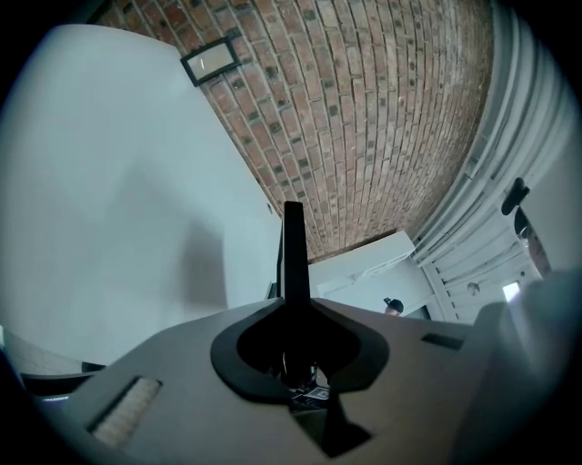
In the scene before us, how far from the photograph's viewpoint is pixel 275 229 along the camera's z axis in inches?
25.64

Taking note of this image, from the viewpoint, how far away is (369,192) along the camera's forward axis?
0.86m

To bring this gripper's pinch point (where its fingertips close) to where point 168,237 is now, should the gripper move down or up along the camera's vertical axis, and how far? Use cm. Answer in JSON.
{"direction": "up", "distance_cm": 4.5}

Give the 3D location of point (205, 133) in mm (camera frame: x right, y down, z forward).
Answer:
(-229, -256, 277)

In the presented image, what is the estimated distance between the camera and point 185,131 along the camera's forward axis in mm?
201

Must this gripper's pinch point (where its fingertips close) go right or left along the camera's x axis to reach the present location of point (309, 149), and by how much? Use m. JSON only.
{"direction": "right", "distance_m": 0.060}

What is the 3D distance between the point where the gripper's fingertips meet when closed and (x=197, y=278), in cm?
14.8

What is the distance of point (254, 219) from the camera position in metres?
0.44

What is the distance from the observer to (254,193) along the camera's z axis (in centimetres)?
52.4

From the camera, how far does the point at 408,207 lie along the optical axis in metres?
1.14

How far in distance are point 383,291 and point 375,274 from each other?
65.3 cm

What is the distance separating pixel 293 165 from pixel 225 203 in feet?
1.40

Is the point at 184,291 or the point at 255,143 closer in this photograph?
the point at 184,291

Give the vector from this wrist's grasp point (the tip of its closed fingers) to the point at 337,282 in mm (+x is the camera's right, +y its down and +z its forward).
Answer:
(648, 728, 1834)

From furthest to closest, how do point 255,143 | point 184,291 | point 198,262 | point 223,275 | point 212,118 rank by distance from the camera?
point 255,143 → point 212,118 → point 223,275 → point 198,262 → point 184,291

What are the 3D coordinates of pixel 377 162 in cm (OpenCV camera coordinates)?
(47.5, -39.3, 66.5)

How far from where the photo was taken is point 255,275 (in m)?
0.32

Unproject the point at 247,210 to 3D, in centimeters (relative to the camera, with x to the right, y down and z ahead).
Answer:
(-14.2, -6.4, 40.8)

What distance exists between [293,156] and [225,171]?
0.34 metres

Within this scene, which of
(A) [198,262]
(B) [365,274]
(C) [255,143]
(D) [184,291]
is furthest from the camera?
(B) [365,274]

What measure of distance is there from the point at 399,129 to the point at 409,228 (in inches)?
63.31

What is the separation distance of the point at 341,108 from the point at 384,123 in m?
0.25

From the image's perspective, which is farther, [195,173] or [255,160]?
[255,160]

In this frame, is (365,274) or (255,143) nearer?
(255,143)

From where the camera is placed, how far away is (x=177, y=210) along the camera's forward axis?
6.17 inches

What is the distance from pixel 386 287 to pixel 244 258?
2751mm

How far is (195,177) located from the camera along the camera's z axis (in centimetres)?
21.3
